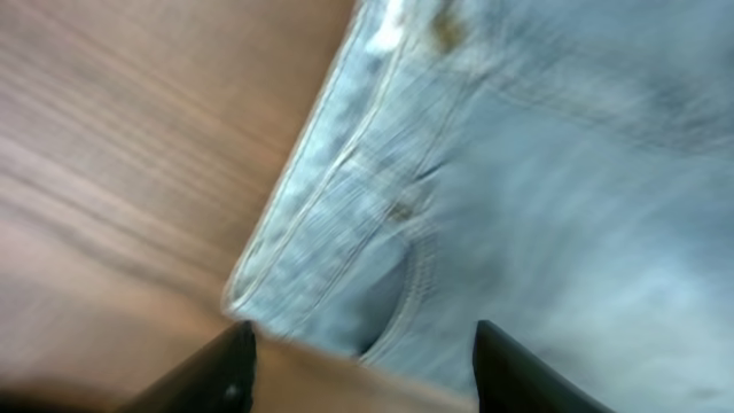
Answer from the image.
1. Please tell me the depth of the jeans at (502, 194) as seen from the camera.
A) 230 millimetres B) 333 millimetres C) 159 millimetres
A)
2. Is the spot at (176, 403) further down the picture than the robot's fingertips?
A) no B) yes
B)
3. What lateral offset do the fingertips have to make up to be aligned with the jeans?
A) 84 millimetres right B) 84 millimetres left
A)
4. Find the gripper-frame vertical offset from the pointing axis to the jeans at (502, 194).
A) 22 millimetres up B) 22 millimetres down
B)
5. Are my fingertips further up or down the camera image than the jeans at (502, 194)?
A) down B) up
A)
